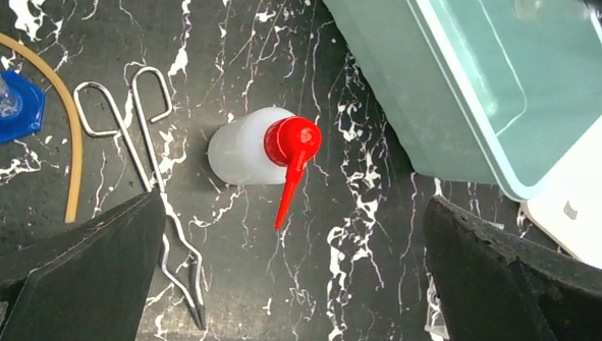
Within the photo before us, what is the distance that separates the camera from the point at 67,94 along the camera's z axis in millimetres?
354

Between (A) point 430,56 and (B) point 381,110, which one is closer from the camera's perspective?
(A) point 430,56

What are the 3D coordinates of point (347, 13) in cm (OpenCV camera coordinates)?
(4.7, -15.8, 43.6)

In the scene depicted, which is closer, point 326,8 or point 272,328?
point 272,328

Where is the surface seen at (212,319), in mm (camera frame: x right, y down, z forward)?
(-81, 135, 405)

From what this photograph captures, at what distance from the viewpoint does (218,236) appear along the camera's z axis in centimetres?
41.0

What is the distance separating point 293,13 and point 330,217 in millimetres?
216

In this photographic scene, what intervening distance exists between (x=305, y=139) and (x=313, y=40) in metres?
0.211

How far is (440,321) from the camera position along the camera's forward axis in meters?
0.522

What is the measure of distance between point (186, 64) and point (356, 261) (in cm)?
26.4

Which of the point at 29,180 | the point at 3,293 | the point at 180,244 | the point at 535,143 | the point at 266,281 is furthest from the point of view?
the point at 535,143

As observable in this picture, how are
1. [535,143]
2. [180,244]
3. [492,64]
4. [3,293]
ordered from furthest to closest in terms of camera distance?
[492,64] → [535,143] → [180,244] → [3,293]

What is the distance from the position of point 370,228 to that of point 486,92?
24.2cm

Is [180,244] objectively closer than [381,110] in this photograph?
Yes

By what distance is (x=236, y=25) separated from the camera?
42.5 cm

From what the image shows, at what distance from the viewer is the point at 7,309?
71 millimetres

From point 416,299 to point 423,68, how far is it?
268mm

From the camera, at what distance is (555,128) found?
0.467 m

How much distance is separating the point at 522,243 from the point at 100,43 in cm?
37.1

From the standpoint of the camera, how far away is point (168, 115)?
1.284ft

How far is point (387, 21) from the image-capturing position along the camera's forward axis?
0.388 metres

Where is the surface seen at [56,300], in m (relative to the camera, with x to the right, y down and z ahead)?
(-0.047, 0.025, 0.085)

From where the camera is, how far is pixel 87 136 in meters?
0.363
